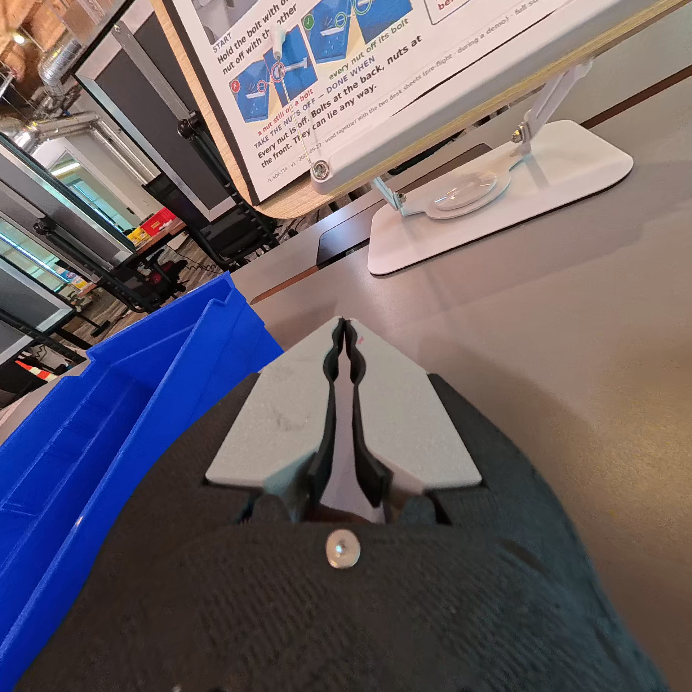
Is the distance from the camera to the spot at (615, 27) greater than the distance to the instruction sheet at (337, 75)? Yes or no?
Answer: No
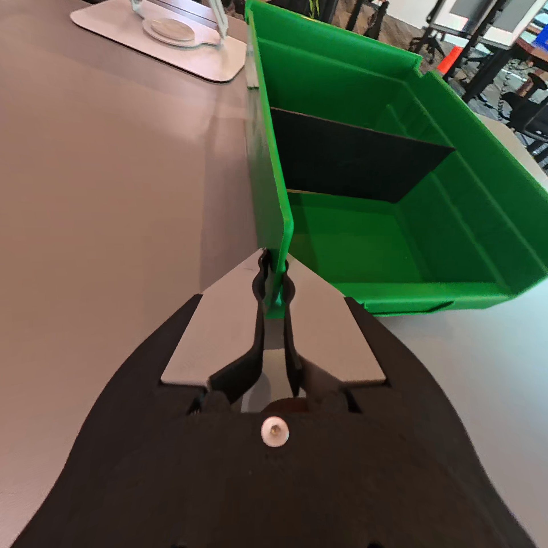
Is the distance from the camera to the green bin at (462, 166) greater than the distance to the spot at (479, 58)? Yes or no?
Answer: No
